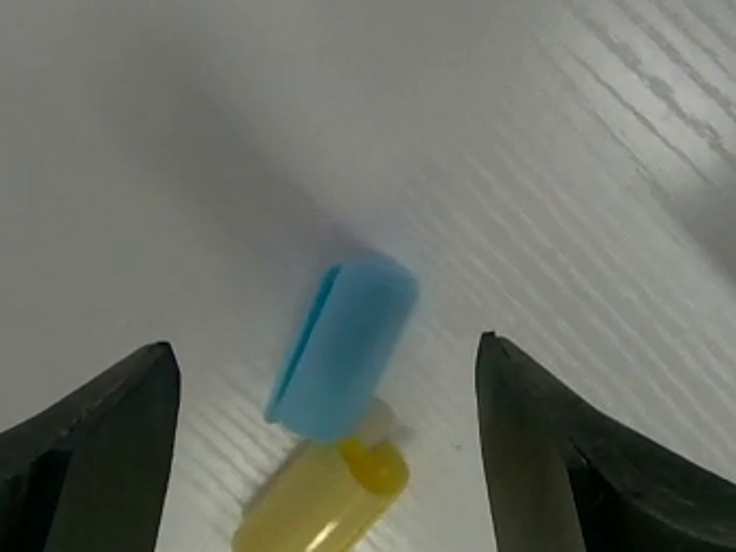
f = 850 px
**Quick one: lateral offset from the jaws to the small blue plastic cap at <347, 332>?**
Right: 4 millimeters

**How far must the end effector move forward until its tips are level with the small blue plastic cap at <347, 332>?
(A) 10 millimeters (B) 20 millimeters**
B

